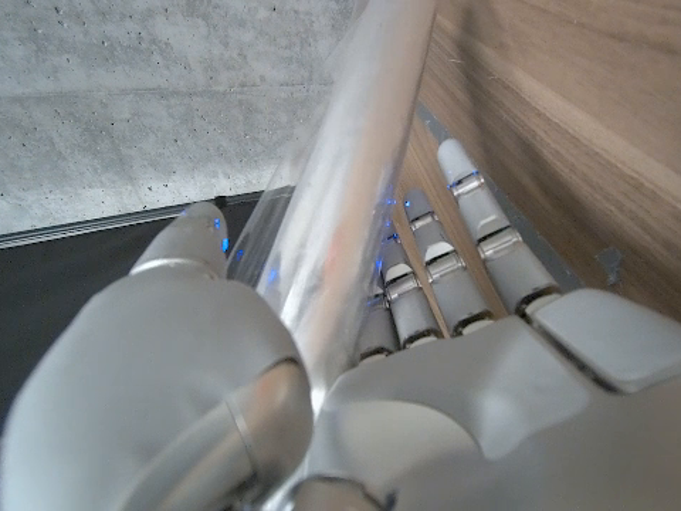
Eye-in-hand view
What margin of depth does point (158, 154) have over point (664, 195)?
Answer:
593 millimeters.
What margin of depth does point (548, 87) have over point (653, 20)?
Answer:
62 millimeters.
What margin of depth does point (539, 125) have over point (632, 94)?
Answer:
61 millimeters.
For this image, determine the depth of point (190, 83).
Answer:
653 millimeters.
